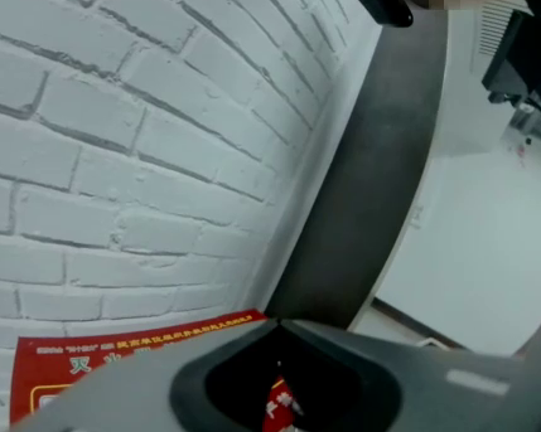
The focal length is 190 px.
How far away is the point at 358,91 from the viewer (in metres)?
0.453

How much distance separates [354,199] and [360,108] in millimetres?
253

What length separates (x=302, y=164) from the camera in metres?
0.409

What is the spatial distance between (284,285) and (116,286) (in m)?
0.359

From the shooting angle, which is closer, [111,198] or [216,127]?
[111,198]

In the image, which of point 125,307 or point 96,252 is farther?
point 125,307

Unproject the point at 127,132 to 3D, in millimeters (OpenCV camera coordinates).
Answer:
(-163, -98, 181)

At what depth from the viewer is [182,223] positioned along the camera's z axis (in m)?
0.265

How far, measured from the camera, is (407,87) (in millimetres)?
375

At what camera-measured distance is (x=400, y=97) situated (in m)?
0.385

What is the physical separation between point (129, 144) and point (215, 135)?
11.6cm

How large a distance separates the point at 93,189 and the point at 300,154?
1.192 feet

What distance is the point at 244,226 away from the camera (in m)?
0.352

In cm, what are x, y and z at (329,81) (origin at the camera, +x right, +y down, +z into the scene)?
(13.8, -31.7, 38.7)

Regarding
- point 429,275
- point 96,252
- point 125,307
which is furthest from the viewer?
point 429,275

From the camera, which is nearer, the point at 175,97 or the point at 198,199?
the point at 175,97

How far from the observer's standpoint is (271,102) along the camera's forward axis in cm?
30.7

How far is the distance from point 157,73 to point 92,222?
0.193 m

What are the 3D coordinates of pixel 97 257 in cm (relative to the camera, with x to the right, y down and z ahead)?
(-22.1, 5.1, 18.9)

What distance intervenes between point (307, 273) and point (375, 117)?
0.423 metres

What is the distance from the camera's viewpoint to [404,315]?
4.126 ft

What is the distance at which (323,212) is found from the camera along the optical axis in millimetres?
448

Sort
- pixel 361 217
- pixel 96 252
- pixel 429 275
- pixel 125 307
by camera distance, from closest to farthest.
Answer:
pixel 96 252 < pixel 125 307 < pixel 361 217 < pixel 429 275
